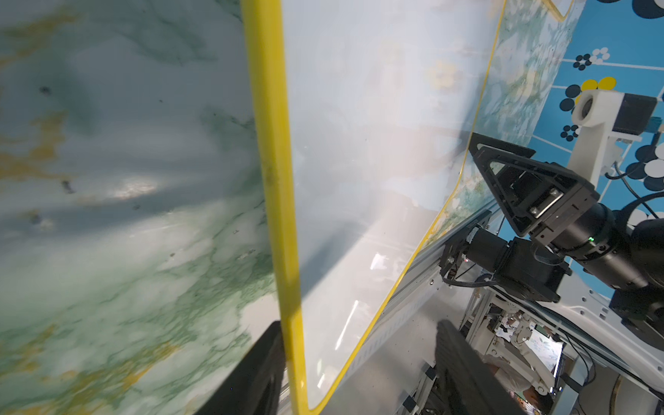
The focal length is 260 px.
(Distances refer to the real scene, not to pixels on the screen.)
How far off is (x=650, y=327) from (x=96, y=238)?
421 mm

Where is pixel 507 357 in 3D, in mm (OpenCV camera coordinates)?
(852, 676, 1205)

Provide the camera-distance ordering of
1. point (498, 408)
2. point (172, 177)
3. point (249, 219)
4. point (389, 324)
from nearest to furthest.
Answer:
point (498, 408) → point (172, 177) → point (249, 219) → point (389, 324)

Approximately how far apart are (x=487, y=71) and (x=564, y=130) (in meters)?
0.48

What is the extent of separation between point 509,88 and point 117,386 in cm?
48.7

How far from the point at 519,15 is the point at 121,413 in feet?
1.54

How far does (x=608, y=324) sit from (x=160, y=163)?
0.54 meters

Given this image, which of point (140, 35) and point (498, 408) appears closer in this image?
point (498, 408)

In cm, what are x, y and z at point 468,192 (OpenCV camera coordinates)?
(22.9, -2.5, 40.4)

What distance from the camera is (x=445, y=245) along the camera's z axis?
42.9 centimetres

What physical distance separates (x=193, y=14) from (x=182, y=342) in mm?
151

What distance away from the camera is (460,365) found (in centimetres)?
6.7

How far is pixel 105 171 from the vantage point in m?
0.10

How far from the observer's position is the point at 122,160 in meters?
0.10

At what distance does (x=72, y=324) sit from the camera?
116 mm

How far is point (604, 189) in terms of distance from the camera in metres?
0.54

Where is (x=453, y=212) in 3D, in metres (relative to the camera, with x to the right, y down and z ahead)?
(0.197, 0.007, 0.393)

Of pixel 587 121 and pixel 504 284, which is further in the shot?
pixel 504 284

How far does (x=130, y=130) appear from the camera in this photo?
3.88 inches

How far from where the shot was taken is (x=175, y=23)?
9.2 centimetres

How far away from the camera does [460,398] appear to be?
0.212 ft

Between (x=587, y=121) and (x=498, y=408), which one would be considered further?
(x=587, y=121)

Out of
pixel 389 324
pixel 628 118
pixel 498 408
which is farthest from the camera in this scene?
pixel 389 324
